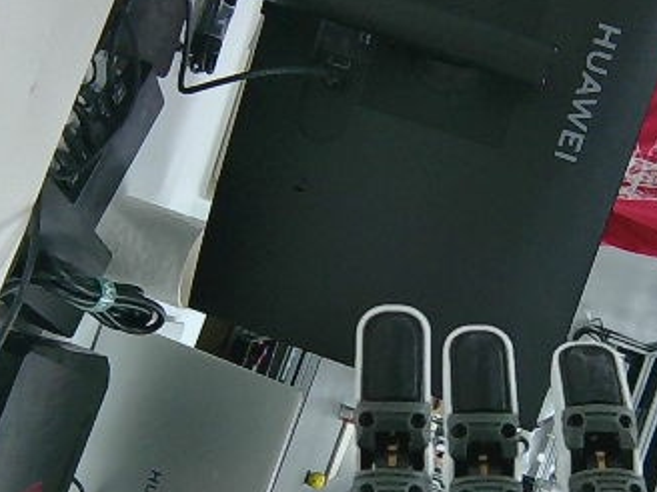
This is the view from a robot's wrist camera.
Question: Give the depth of the spot at pixel 269,135 relative to the camera.
[1] 168.6 cm
[2] 18.4 cm
[3] 38.5 cm
[4] 80.6 cm
Answer: [4] 80.6 cm

Question: Camera-to-spot at pixel 483,15 range?
[1] 125.9 cm
[2] 75.7 cm
Answer: [2] 75.7 cm

Question: Compute the depth of the spot at pixel 61,169 in camera coordinates.
[1] 108.8 cm
[2] 161.4 cm
[3] 73.4 cm
Answer: [3] 73.4 cm

Question: camera to the spot at pixel 257,75 distance pls
[1] 35.5 cm
[2] 74.6 cm
Answer: [2] 74.6 cm

Question: How far are the spot at pixel 61,169 and the spot at pixel 473,405 from each other?
[1] 141.6 cm
[2] 36.8 cm
[3] 90.3 cm
[4] 57.6 cm
Answer: [4] 57.6 cm

Question: How far is the spot at pixel 367,183 from me, looking through this camera?
[1] 39.5 cm
[2] 77.9 cm
Answer: [2] 77.9 cm

Question: What's the 3D distance the spot at pixel 257,75 to the spot at pixel 269,135?
[1] 2.9 cm
[2] 1.9 cm
[3] 7.2 cm
[4] 4.6 cm
Answer: [3] 7.2 cm

Question: For this photo, is the spot at pixel 43,53 or the spot at pixel 473,405 closer to the camera?
[1] the spot at pixel 473,405
[2] the spot at pixel 43,53
Answer: [1] the spot at pixel 473,405

